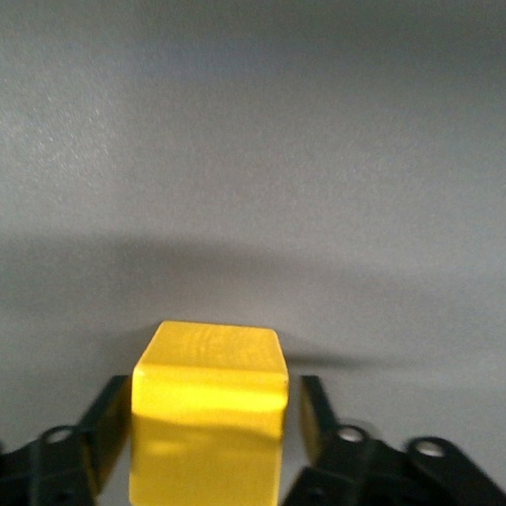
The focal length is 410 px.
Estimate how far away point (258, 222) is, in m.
0.169
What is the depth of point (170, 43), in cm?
15.9
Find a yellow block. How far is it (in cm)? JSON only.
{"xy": [208, 382], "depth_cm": 12.5}
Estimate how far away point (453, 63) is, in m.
0.161
